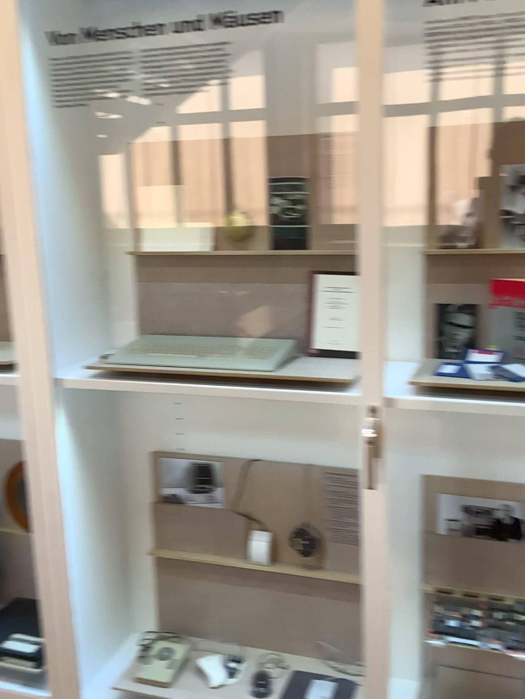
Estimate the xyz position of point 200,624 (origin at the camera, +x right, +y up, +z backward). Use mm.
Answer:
(-198, -874, -2345)

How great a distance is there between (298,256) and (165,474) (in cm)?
83

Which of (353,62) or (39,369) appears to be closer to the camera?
(353,62)

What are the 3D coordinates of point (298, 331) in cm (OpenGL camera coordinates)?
(10, 5, -199)

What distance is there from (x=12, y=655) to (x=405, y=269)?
1645 millimetres

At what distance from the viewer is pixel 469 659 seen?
2077 millimetres

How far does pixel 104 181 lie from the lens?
2131 mm

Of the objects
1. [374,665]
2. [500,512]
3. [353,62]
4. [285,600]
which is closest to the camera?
[353,62]

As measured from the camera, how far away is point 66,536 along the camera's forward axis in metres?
2.14

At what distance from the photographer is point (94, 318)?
2222mm

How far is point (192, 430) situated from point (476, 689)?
3.63 feet

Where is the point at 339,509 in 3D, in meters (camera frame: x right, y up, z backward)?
(0.22, -0.46, -2.10)

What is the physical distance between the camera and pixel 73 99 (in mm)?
2064

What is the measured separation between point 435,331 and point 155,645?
1.30 meters

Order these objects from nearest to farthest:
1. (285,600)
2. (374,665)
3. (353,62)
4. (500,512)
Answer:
(353,62) < (374,665) < (500,512) < (285,600)

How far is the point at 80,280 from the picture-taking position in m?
2.15

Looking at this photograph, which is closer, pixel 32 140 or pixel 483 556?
pixel 32 140

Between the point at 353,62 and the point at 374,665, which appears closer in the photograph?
the point at 353,62

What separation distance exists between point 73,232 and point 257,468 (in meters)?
0.88

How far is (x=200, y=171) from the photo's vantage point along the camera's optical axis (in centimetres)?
203

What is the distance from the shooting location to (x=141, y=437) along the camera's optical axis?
91.2 inches

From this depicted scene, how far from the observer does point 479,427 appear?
1972 mm

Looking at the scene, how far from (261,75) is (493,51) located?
0.66 meters
